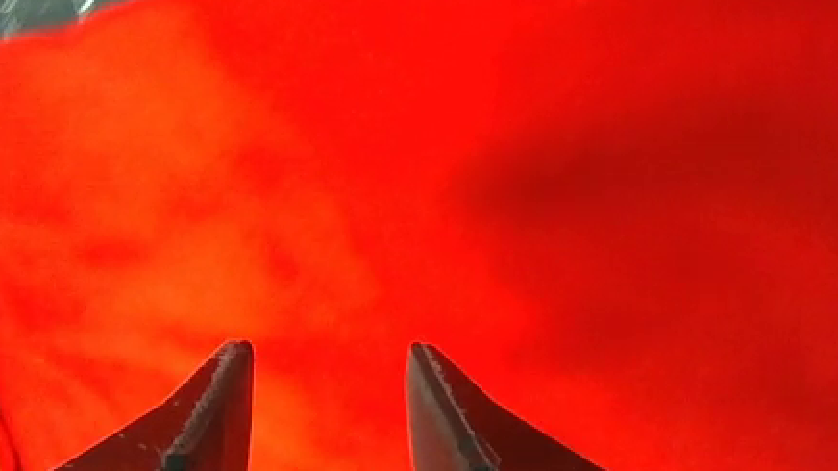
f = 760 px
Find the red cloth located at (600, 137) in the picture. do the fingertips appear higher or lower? The fingertips are lower in the picture.
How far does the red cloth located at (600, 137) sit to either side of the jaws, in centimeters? Something like 5.1 cm to the right.
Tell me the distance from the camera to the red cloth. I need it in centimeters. Close to 13.9 cm.
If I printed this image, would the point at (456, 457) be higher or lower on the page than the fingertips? The point at (456, 457) is lower in the image.
